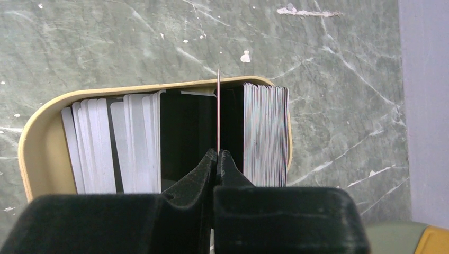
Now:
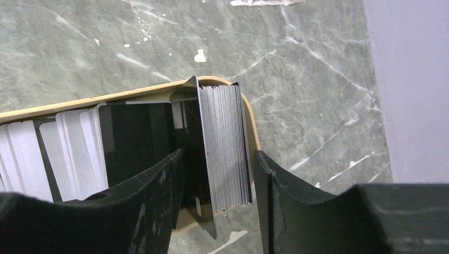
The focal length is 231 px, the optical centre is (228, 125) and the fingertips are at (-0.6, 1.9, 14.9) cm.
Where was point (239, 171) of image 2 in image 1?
[277, 161]
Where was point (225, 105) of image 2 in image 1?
[271, 105]
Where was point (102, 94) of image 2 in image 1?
[162, 82]
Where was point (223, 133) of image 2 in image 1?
[266, 130]
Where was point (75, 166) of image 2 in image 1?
[134, 143]
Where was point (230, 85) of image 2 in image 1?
[277, 85]
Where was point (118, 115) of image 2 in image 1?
[173, 103]
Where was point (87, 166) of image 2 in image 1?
[143, 144]
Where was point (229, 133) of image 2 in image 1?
[271, 130]
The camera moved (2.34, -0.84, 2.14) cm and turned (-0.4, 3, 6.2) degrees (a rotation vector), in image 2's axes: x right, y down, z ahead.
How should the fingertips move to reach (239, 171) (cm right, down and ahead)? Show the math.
In image 1: (277, 161)
Lens distortion: small
Without the rotation = (277, 161) rotated by (0.4, -3, -6.2) degrees = (268, 154)
Disparity in x = 268 - 239 = 29 px
Pixels from centre = 268 - 228 = 40 px
Depth = (focal length · move right - pixels from centre · move ahead) / disparity = (231 · 2.34 - 40 · 2.14) / 29 = (540.54 - 85.6) / 29 = 454.94 / 29 = 15.7 cm
Right of the camera = (x - centre x) · depth / focal length = (239 - 228) · 15.7 / 231 = 0.7 cm
Down from the camera = (y - centre y) · depth / focal length = (171 - 125) · 15.7 / 231 = 3.1 cm
Offset = (right, down, depth) - fingertips = (0.7, 3.1, 15.7) - (-0.6, 1.9, 14.9) = (1.3, 1.2, 0.8) cm
Between the fingers? maybe
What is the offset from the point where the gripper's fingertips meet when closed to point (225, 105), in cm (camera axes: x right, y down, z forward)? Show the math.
In image 1: (271, 105)
Lens distortion: small
Without the rotation = (271, 105) rotated by (0.4, -3, -6.2) degrees = (256, 100)
Disparity in x = 256 - 225 = 31 px
Pixels from centre = 256 - 228 = 28 px
Depth = (focal length · move right - pixels from centre · move ahead) / disparity = (231 · 2.34 - 28 · 2.14) / 31 = (540.54 - 59.92) / 31 = 480.62 / 31 = 15.5 cm
Right of the camera = (x - centre x) · depth / focal length = (225 - 228) · 15.5 / 231 = -0.2 cm
Down from the camera = (y - centre y) · depth / focal length = (105 - 125) · 15.5 / 231 = -1.3 cm
Offset = (right, down, depth) - fingertips = (-0.2, -1.3, 15.5) - (-0.6, 1.9, 14.9) = (0.4, -3.2, 0.6) cm
Between the fingers? no
